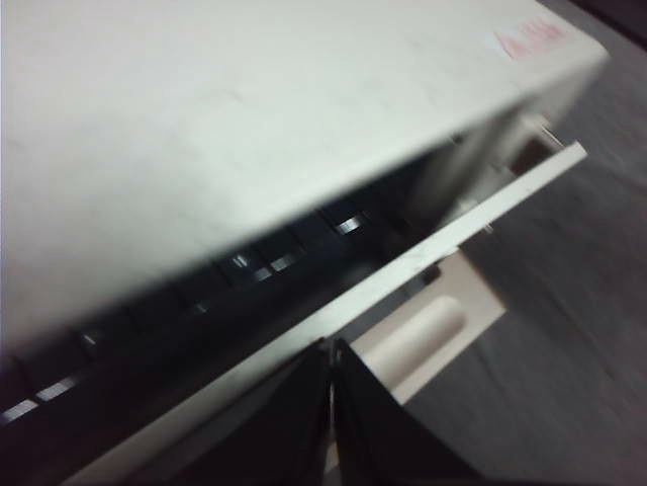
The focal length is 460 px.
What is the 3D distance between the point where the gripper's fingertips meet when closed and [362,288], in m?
0.017

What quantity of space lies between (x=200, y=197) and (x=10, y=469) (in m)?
0.143

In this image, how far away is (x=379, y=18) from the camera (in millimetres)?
187

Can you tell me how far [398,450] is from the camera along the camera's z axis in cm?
7.2

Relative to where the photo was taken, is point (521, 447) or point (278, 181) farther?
point (521, 447)

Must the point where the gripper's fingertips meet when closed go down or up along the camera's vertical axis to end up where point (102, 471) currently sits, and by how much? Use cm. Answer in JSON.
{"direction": "down", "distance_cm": 2.9}

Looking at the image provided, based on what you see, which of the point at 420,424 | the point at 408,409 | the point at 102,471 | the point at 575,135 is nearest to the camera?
the point at 420,424

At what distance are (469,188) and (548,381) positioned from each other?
7.18 inches

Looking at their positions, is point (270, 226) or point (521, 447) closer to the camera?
point (270, 226)

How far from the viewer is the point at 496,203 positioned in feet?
0.563

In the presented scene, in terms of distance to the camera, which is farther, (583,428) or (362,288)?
(583,428)

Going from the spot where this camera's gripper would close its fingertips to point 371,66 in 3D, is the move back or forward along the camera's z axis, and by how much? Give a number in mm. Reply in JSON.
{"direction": "forward", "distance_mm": 37}

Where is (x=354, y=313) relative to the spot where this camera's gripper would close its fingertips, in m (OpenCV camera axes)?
(0.007, -0.006, 0.002)

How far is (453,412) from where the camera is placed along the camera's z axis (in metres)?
0.318

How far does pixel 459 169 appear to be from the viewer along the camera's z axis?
215 mm

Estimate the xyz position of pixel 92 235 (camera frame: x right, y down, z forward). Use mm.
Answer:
(-57, -2, 110)

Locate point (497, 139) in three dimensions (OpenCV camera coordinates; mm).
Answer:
(77, -48, 212)

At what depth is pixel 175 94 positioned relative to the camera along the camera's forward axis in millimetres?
141

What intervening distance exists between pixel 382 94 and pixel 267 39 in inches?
1.81

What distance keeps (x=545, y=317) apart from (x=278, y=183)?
319 millimetres

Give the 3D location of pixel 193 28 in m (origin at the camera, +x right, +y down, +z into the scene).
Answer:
(-0.048, -0.075, 0.160)

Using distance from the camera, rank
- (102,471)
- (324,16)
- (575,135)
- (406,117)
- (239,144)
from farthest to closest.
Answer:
(575,135) > (324,16) > (406,117) > (239,144) > (102,471)

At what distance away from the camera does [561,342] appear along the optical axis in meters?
0.366

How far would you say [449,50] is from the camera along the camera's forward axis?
0.186 meters

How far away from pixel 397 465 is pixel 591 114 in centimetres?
60.3

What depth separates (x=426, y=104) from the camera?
16.5 cm

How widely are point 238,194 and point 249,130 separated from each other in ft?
0.083
